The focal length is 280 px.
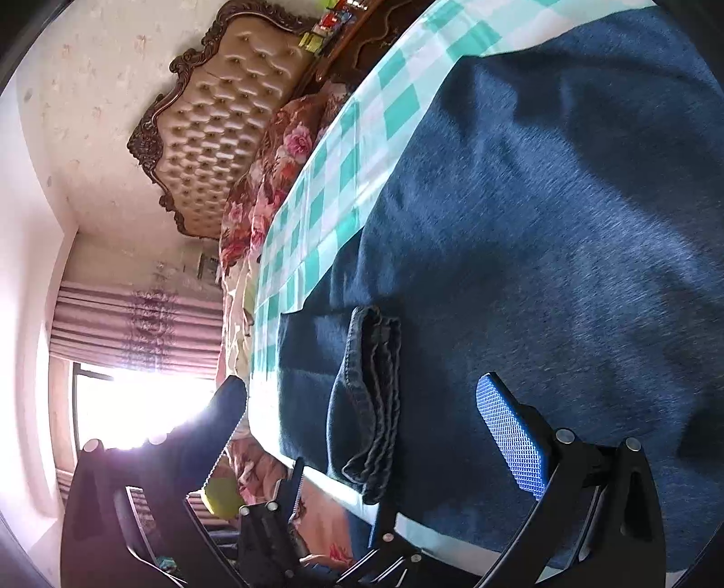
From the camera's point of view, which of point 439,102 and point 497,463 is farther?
point 439,102

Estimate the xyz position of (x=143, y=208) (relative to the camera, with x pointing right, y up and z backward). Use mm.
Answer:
(-1803, 745, -1648)

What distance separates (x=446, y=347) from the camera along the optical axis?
17.3 cm

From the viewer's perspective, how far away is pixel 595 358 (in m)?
0.091

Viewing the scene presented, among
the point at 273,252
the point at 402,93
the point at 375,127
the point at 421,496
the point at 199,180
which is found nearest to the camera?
the point at 421,496

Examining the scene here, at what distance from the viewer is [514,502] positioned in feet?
0.341

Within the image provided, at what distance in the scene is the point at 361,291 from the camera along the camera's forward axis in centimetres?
25.9

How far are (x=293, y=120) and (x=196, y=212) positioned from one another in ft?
4.465

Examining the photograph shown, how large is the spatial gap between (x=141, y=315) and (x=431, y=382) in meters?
2.647

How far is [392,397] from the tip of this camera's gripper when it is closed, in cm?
8.1

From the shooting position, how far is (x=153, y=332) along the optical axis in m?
1.913

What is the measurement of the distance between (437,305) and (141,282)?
108.04 inches

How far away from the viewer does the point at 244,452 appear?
2.442 feet

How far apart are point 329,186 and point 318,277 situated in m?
0.147

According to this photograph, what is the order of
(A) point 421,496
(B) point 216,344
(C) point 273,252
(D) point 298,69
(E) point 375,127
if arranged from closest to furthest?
(A) point 421,496
(E) point 375,127
(C) point 273,252
(D) point 298,69
(B) point 216,344

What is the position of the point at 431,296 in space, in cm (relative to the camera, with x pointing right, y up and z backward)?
(4.6, 0.2, -19.2)

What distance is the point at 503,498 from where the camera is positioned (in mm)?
111

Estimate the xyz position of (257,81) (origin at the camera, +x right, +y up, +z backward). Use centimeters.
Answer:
(-50.4, 102.7, -93.2)

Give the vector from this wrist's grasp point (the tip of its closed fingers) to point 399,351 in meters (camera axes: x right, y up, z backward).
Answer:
(0.025, -0.002, -0.080)

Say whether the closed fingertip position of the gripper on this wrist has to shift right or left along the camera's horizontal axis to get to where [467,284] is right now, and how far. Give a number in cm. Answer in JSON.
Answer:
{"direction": "right", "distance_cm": 6.3}

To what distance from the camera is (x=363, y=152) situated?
1.072 ft

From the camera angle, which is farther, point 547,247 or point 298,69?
point 298,69

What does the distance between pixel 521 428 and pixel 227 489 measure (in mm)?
1077

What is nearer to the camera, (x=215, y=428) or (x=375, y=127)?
(x=215, y=428)

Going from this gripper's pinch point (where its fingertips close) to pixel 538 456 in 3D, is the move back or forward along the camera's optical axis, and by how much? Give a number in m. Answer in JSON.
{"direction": "back", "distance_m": 0.073}

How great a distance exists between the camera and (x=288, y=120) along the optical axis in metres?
0.969

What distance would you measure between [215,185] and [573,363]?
2.042 m
